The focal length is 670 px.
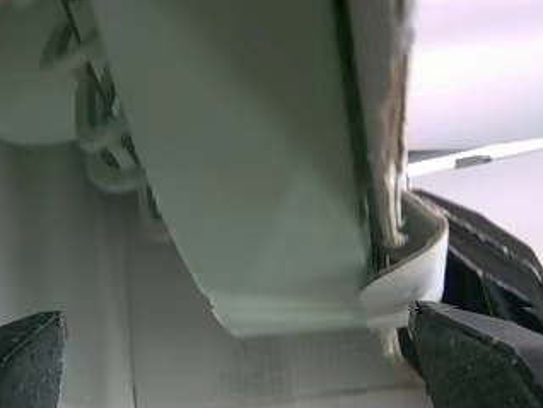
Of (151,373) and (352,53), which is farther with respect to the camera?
(151,373)

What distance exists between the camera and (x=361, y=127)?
0.073 m

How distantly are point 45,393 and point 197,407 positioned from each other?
0.297ft

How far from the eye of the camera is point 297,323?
108 mm

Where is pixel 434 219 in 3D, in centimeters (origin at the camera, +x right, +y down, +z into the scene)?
(2.1, 0.2, 9.2)

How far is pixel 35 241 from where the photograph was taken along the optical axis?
0.139m

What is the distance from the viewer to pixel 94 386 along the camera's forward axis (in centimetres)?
15.8

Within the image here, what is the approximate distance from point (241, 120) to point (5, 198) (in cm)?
7.6

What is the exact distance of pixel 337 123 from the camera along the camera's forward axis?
7.3 cm

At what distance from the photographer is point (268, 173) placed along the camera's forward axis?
0.256 ft

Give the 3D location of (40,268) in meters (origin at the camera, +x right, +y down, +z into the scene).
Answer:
(-0.049, 0.014, 0.139)

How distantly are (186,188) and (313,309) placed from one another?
0.034 m

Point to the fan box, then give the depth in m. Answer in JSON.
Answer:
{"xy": [238, 152], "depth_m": 0.077}

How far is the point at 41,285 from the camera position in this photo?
0.453ft

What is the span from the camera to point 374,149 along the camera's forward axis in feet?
0.245

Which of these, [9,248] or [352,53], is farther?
[9,248]

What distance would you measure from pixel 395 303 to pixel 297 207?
1.20 inches
